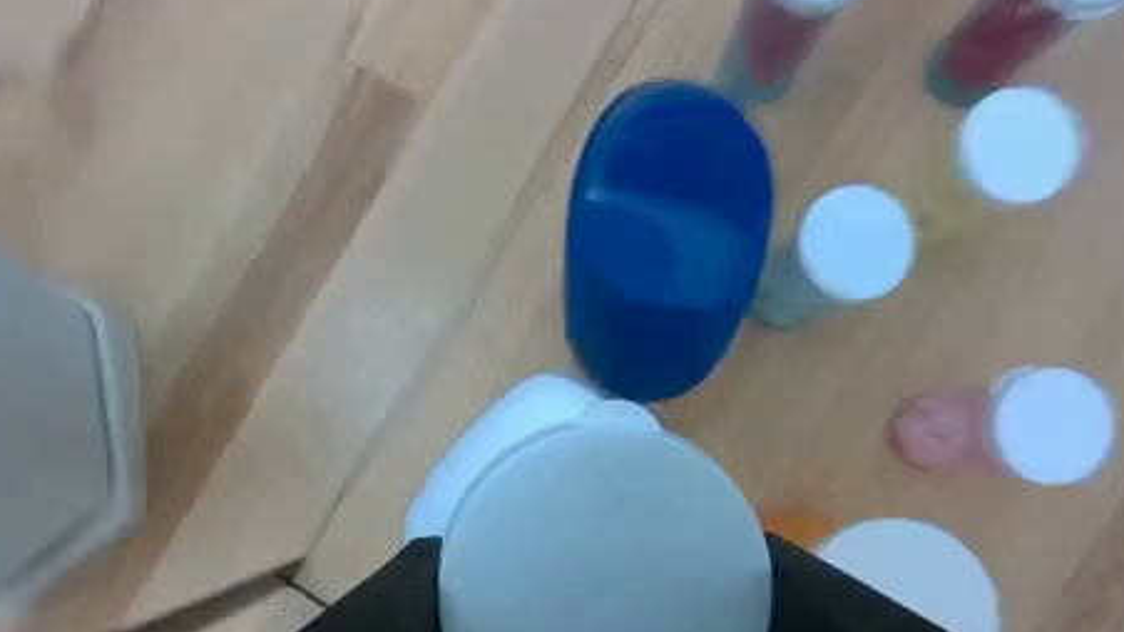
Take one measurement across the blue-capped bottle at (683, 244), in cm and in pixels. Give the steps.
Physical size: about 3.9 cm
Opposite edges: (567, 228), (764, 256)
Apparent size = sqrt((764 - 567)^2 + (256 - 228)^2) = 199 px
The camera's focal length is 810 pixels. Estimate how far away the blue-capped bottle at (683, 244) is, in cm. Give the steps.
Depth = focal length * physical size / apparent size = 810 * 3.9 / 199 = 15.9 cm
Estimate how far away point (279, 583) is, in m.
0.24
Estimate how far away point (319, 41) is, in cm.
29.5
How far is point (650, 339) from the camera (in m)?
0.16
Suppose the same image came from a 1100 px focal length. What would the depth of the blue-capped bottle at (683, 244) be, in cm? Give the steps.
Depth = focal length * physical size / apparent size = 1100 * 3.9 / 199 = 21.6 cm
